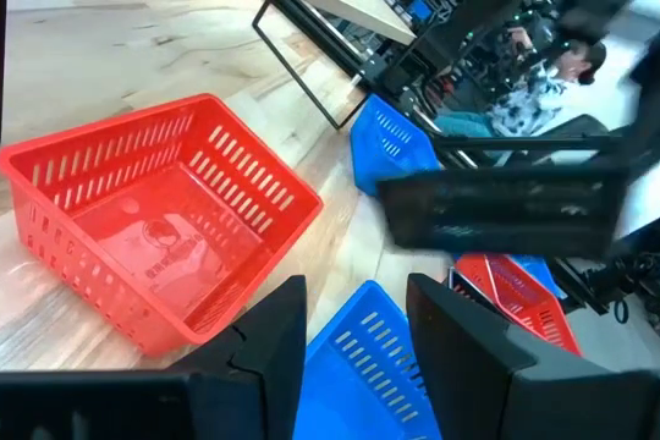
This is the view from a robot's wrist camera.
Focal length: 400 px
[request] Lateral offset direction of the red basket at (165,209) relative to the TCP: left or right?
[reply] Left.
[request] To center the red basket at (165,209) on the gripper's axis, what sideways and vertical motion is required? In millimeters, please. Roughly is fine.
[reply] 116 mm left / 27 mm down.
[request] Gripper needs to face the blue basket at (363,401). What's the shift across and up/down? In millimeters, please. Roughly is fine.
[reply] 19 mm right / 154 mm down.
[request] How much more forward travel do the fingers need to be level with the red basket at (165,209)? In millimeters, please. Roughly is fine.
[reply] 159 mm.
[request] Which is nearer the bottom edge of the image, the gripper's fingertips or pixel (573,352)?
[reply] Pixel (573,352).
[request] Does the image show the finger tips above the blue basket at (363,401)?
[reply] Yes.
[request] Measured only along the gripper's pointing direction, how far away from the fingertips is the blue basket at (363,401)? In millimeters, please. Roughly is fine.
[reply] 120 mm.
